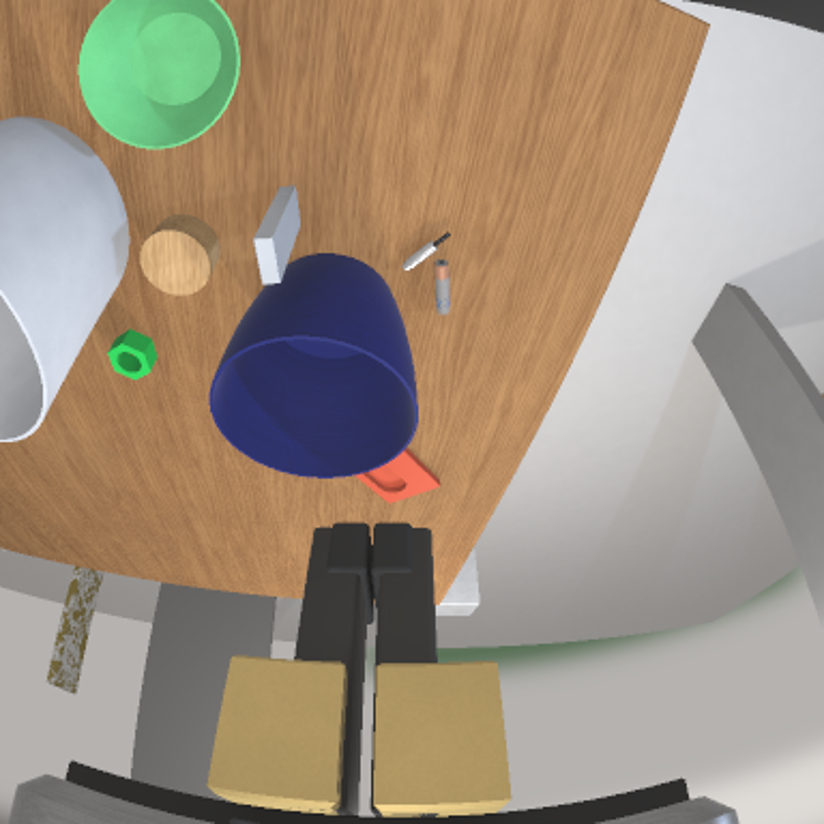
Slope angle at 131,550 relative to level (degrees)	0 deg
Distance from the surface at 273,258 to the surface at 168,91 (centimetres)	13.9 cm
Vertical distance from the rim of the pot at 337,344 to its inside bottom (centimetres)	11.1 cm
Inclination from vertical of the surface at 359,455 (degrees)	2 deg
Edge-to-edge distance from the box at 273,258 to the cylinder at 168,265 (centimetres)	5.3 cm
